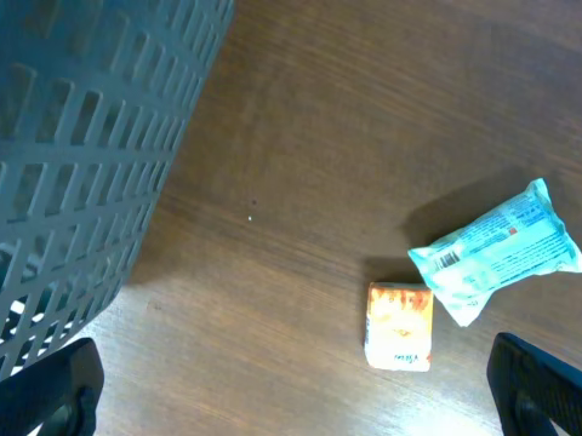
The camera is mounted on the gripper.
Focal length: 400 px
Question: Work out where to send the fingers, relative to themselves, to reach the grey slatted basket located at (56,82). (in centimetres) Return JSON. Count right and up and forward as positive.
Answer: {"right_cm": -9.4, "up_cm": 5.3, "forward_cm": 9.0}

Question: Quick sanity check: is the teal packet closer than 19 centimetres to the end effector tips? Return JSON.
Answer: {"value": false}

